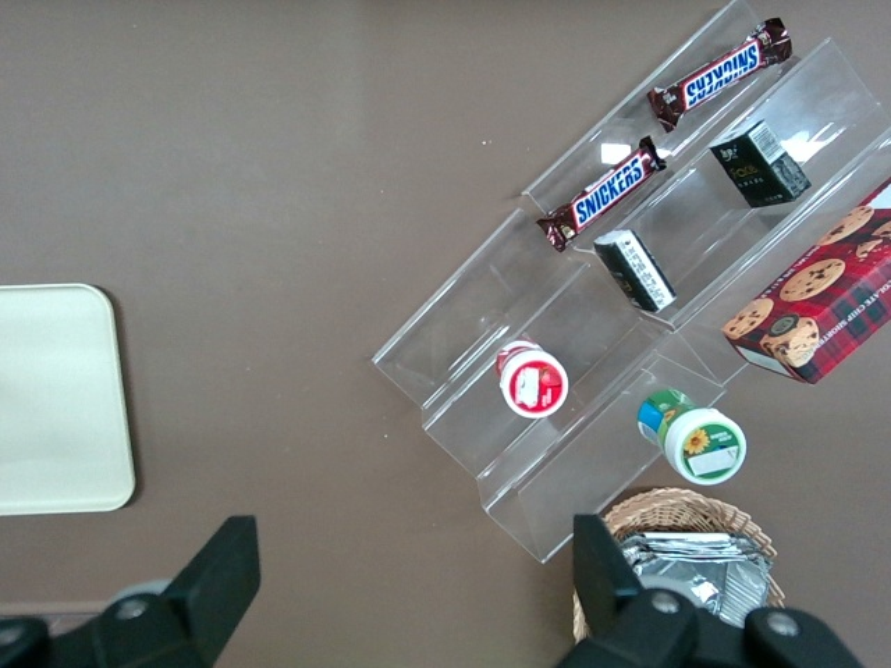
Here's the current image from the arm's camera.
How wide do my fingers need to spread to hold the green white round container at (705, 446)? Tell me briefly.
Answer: Probably around 5 cm.
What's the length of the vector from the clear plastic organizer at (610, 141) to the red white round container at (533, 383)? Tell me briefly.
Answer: Somewhere around 31 cm.
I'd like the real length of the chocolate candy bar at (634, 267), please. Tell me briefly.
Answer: My estimate is 7 cm.
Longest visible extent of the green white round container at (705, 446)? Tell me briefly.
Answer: About 9 cm, I think.
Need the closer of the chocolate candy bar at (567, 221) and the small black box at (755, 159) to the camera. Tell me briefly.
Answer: The small black box is closer to the camera.
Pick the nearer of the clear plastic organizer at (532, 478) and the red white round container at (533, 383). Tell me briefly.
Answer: The red white round container sits closer.
